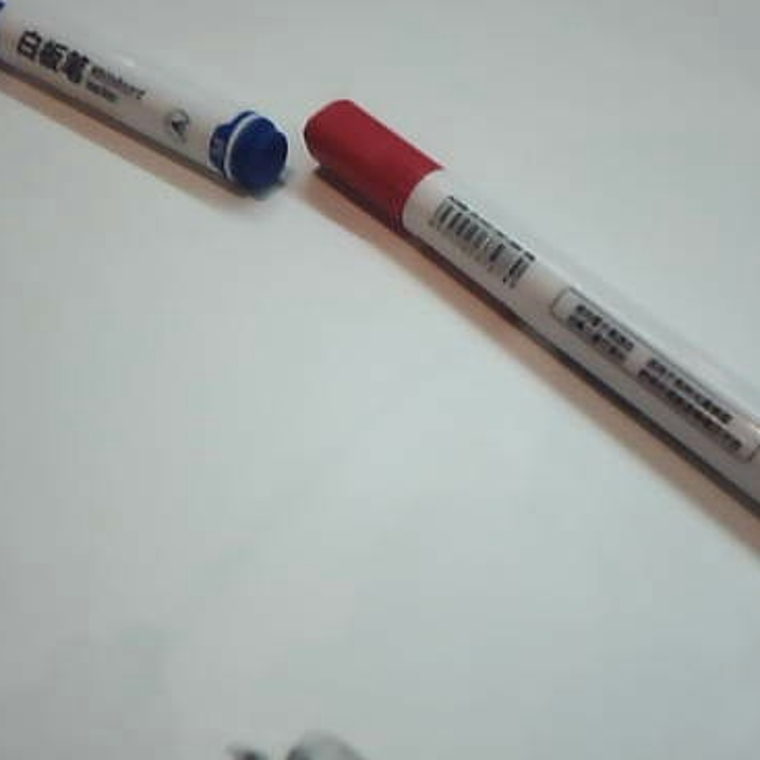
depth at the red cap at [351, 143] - 0.204 metres
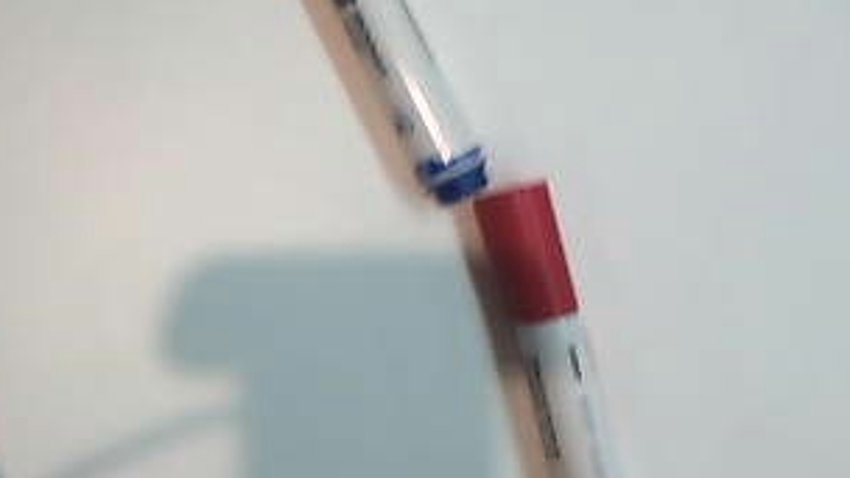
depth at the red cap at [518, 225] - 0.284 metres
